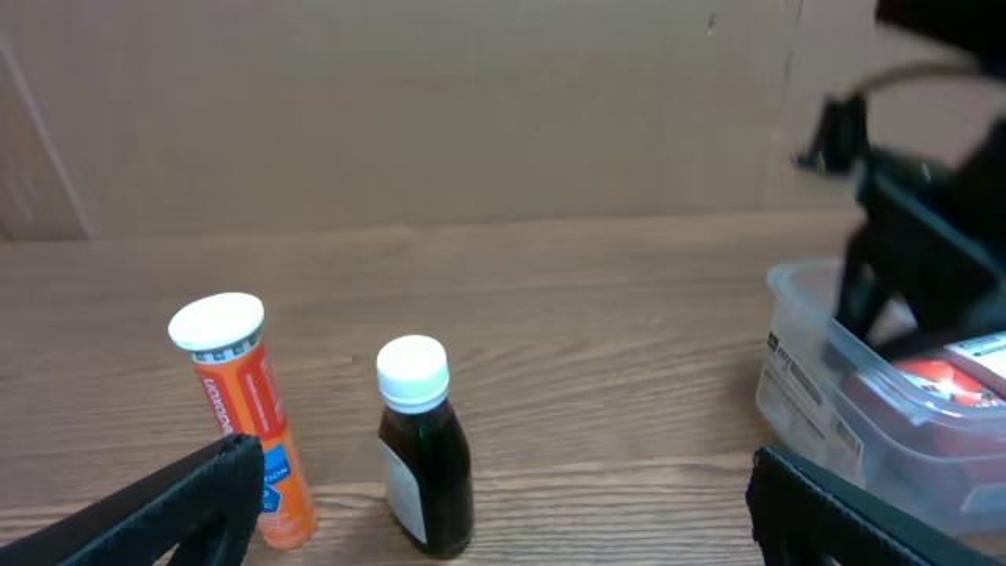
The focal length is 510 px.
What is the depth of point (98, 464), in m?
0.306
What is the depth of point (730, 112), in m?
0.583
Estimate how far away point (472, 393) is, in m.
0.358
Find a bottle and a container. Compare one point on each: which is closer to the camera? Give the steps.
Bottle: at (425, 445), depth ≈ 22.0 cm
Container: at (214, 329), depth ≈ 19.5 cm
Compare the depths: 19.5 < 22.0
Answer: container
